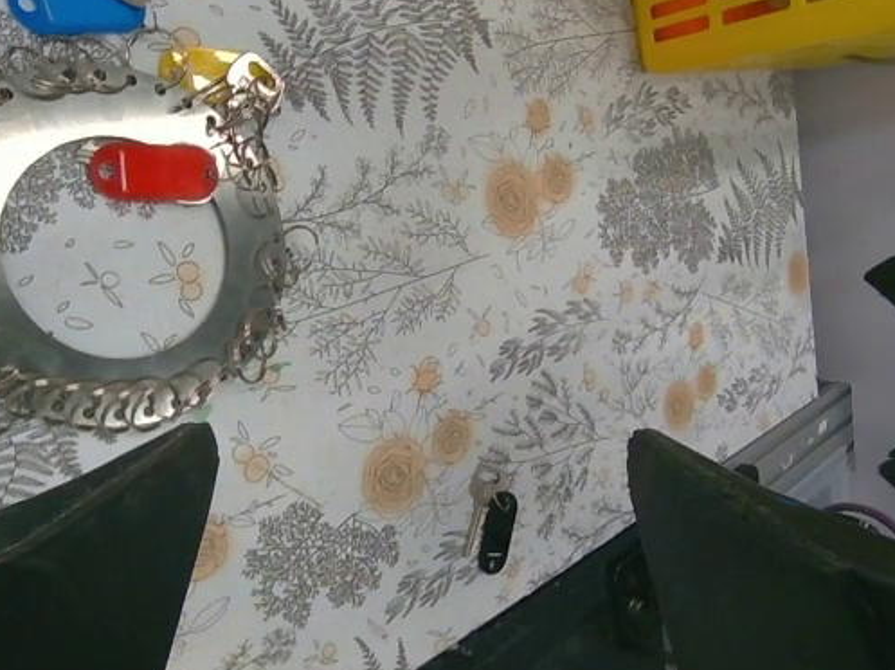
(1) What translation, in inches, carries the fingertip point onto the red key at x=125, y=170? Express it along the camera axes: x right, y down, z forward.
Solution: -4.6, -3.6, 4.9
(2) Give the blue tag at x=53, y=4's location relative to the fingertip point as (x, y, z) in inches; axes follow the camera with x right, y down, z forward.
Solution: -5.3, -5.8, 4.2
